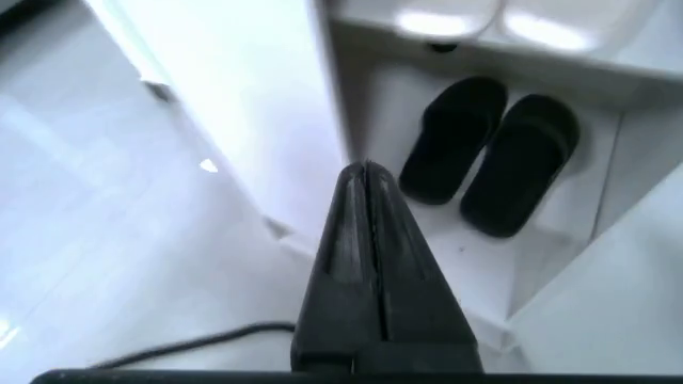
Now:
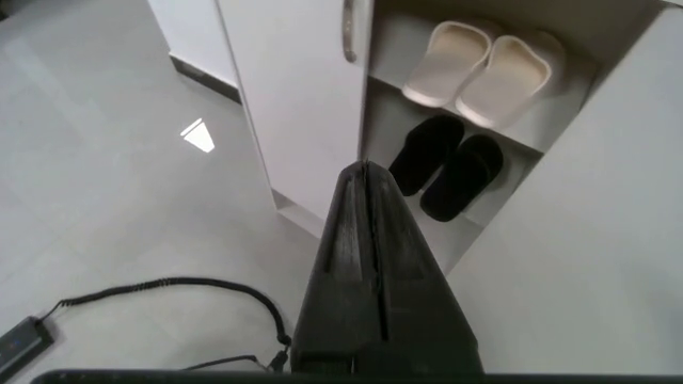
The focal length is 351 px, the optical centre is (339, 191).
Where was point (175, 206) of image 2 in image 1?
[163, 252]
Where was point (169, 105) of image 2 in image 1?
[149, 136]
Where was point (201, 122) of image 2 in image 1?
[185, 149]
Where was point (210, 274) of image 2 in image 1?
[207, 333]
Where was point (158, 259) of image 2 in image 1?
[145, 321]
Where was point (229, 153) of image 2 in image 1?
[220, 179]
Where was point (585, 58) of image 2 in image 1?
out of view
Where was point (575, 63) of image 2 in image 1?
out of view
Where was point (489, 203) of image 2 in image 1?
[571, 196]
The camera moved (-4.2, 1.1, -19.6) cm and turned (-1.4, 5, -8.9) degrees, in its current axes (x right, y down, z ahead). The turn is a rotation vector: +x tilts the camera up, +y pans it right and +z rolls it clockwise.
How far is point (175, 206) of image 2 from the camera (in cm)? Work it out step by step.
Match in image 1: (163, 252)
Lens distortion: small
With the camera's turn undone = (163, 252) rotated by (1.4, -5, 8.9) degrees = (116, 214)
Disparity in x = 116 - 175 = -59 px
Pixels from centre = 116 - 339 = -223 px
Depth = (focal length * move right - pixels from centre * move ahead) / disparity = (351 * (-4.2) - (-223) * (-19.6)) / (-59) = (-1474.2 - 4370.8) / (-59) = -5845 / (-59) = 99.1 cm
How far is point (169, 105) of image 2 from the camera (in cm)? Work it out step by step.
Match in image 1: (149, 136)
Lens distortion: small
With the camera's turn undone = (149, 136) rotated by (1.4, -5, 8.9) degrees = (119, 91)
Disparity in x = 119 - 169 = -50 px
Pixels from centre = 119 - 339 = -220 px
Depth = (focal length * move right - pixels from centre * move ahead) / disparity = (351 * (-4.2) - (-220) * (-19.6)) / (-50) = (-1474.2 - 4312) / (-50) = -5786.2 / (-50) = 115.7 cm
